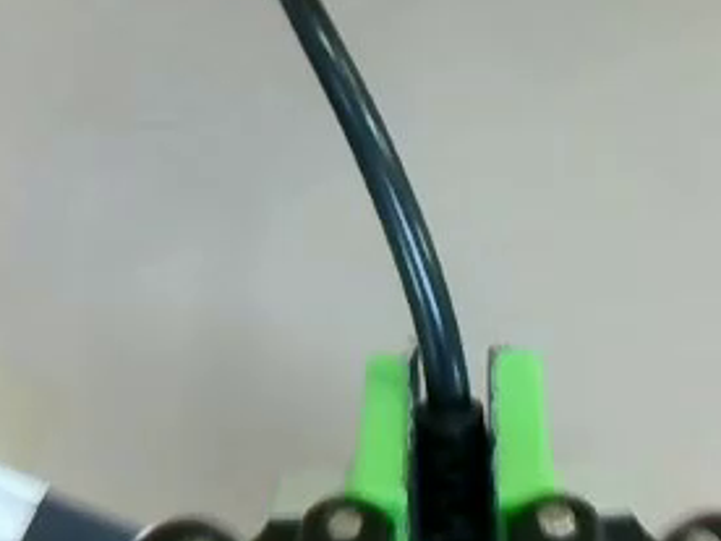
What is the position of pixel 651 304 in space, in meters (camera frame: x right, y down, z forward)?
(0.131, 0.017, 0.412)

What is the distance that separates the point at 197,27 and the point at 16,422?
0.626 feet

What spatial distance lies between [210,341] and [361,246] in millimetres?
76

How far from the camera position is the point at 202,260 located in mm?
401

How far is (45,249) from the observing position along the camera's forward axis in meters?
0.396

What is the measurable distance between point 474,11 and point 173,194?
0.157 metres

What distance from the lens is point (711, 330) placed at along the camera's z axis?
414 mm

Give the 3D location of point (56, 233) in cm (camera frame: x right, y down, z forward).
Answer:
(-13.2, -1.4, 39.7)

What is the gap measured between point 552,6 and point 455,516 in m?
0.323

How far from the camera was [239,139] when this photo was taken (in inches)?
15.89

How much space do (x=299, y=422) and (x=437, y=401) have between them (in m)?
0.260

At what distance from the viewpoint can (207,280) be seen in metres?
0.400

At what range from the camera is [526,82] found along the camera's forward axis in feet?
1.356

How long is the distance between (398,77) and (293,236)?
0.084 m

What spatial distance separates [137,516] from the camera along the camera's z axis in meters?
0.394

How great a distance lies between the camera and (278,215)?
40.3 cm

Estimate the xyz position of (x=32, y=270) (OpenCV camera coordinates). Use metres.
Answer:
(-0.143, 0.002, 0.396)

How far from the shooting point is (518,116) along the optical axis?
0.412 meters
